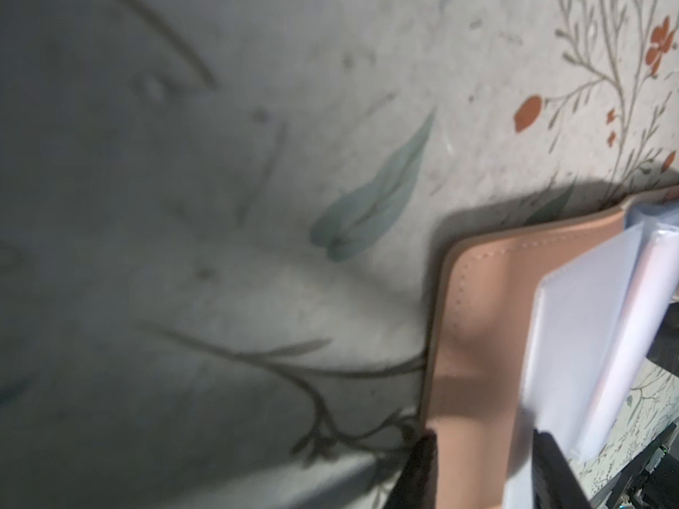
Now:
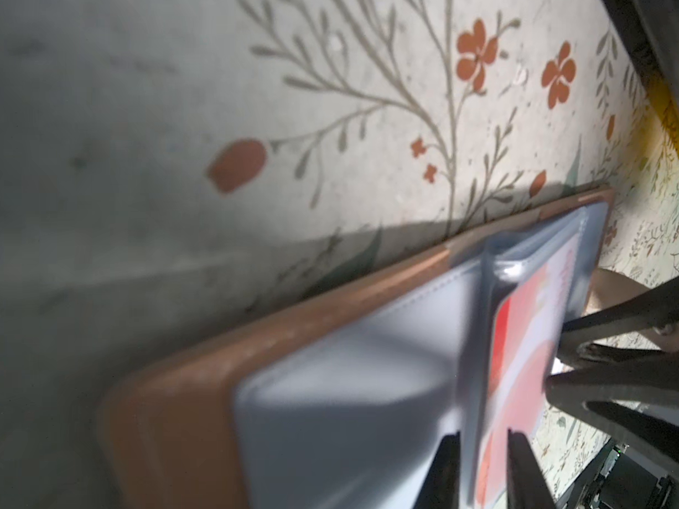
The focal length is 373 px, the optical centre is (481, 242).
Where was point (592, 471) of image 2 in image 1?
[639, 464]
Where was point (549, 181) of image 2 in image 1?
[675, 161]
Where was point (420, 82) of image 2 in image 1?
[624, 64]
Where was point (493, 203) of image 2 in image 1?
[638, 172]
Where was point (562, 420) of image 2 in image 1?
[630, 398]
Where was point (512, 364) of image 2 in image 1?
[637, 315]
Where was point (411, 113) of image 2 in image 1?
[614, 88]
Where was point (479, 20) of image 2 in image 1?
[668, 16]
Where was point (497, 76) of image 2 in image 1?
[666, 63]
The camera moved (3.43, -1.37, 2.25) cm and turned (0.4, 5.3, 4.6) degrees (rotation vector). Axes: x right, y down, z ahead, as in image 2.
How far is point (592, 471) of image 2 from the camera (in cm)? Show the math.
Match in image 1: (639, 464)
Lens distortion: small, but non-square pixels can throw off triangulation
Depth by eye ≈ 43.2 cm
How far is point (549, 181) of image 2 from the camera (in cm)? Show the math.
Match in image 1: (675, 161)
Lens distortion: small
Corrected for the turn = (675, 161) rotated by (-0.4, -5.3, -4.6) degrees = (626, 154)
Disparity in x = 626 - 549 = 77 px
Pixels from centre = 626 - 481 = 145 px
Depth = (focal length * move right - pixels from centre * move ahead) / disparity = (373 * 3.43 - 145 * 2.25) / 77 = (1279.39 - 326.25) / 77 = 953.14 / 77 = 12.4 cm
